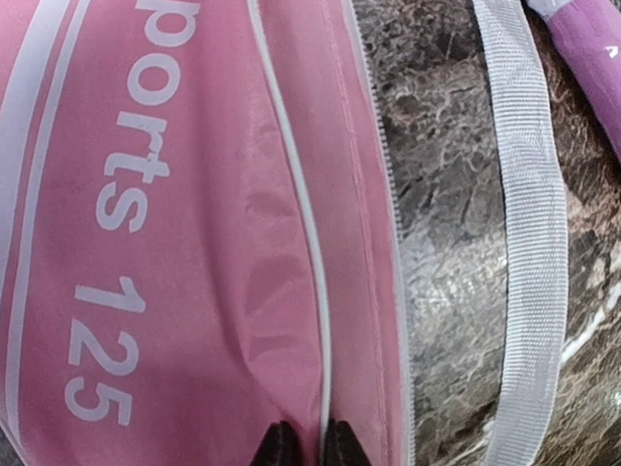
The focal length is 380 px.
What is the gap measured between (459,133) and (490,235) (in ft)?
0.10

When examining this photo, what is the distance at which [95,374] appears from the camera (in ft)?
0.29

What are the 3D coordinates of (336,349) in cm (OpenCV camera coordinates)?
(0.7, 2.9, 9.3)

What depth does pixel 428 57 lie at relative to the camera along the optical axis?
9.4 centimetres

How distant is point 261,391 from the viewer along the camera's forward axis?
92 millimetres

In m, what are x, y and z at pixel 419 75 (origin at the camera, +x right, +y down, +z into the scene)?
(0.029, -0.042, 0.094)

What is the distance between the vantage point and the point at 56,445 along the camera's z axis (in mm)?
90

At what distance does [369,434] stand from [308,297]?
0.04 metres

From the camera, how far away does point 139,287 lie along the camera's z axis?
90mm

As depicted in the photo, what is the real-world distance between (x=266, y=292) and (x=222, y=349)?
0.02m

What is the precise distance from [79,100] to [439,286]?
0.358 ft

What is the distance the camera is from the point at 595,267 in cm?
10.2

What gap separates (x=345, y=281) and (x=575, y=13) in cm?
10.1

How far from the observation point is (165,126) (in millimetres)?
88

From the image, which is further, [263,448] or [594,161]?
[594,161]

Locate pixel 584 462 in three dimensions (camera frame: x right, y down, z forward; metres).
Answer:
(0.113, 0.093, 0.110)

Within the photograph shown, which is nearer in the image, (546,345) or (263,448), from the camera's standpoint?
(263,448)

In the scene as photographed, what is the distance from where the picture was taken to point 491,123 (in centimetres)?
9.6

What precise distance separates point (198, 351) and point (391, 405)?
0.177 feet

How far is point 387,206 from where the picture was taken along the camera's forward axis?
0.09m
